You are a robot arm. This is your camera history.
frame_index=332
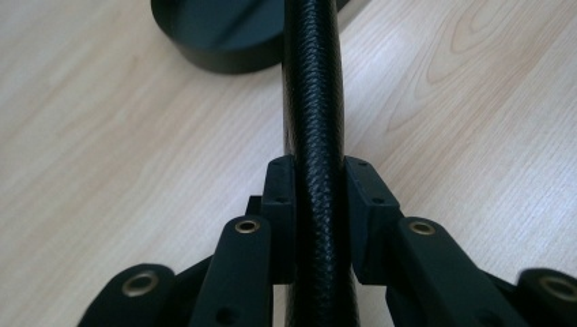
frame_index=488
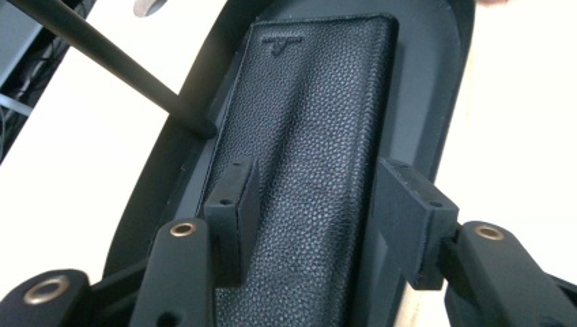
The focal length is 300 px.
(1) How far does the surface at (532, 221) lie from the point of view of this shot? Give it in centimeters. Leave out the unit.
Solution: 13.3
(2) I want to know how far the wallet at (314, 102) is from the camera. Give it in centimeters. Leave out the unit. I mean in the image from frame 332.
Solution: 11.0
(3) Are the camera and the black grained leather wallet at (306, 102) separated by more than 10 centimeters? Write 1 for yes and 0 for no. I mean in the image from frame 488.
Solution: 1
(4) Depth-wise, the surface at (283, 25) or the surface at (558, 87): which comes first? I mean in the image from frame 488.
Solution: surface at (558, 87)
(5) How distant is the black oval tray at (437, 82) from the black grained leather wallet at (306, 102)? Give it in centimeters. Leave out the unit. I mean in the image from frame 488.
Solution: 7.5
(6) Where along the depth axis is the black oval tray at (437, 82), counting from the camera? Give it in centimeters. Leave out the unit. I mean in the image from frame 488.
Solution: 16.6
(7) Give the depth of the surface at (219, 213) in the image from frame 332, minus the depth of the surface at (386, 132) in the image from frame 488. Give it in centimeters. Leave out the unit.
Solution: 4.0
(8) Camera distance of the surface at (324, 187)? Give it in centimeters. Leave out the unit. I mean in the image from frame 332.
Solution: 9.4
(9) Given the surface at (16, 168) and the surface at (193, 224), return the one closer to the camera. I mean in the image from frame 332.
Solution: surface at (193, 224)
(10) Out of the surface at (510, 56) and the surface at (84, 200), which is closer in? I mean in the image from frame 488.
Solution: surface at (510, 56)
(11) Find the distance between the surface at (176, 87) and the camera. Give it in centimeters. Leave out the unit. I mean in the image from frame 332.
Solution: 24.9
